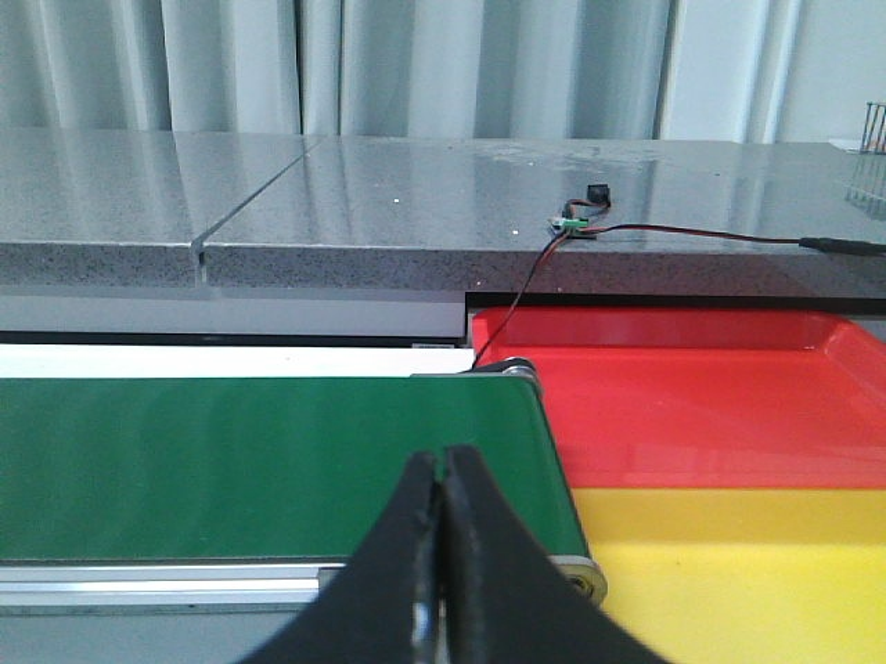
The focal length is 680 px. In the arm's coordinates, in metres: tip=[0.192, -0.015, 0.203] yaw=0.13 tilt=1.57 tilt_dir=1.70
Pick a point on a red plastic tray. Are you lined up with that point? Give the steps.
Red plastic tray: pixel (666, 397)
Going straight down, the gripper lands: below the image
Offset right in the image ≈ 0.163 m
Offset up in the image ≈ 0.370 m
Image right, in the arm's axes = (cos(yaw), sin(yaw)) = (cos(0.13), sin(0.13)) = (0.992, 0.130)
Image up, in the arm's axes = (-sin(yaw), cos(yaw)) = (-0.130, 0.992)
Move = offset right · image right + offset up · image up = 0.163 · (0.992, 0.130) + 0.370 · (-0.130, 0.992) = (0.114, 0.388) m
Target = tip + move = (0.192, -0.015) + (0.114, 0.388) = (0.306, 0.373) m
Length of the move = √(0.114² + 0.388²) = 0.404 m
Lined up (within 0.02 m)? 0.404 ≥ 0.02, so no
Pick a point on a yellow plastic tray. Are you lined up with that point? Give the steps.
Yellow plastic tray: pixel (724, 574)
Going straight down, the gripper lands: below the image
Offset right in the image ≈ 0.139 m
Offset up in the image ≈ 0.189 m
Image right, in the arm's axes = (cos(yaw), sin(yaw)) = (cos(0.13), sin(0.13)) = (0.992, 0.130)
Image up, in the arm's axes = (-sin(yaw), cos(yaw)) = (-0.130, 0.992)
Move = offset right · image right + offset up · image up = 0.139 · (0.992, 0.130) + 0.189 · (-0.130, 0.992) = (0.113, 0.206) m
Target = tip + move = (0.192, -0.015) + (0.113, 0.206) = (0.305, 0.191) m
Length of the move = √(0.113² + 0.206²) = 0.235 m
Lined up (within 0.02 m)? 0.235 ≥ 0.02, so no
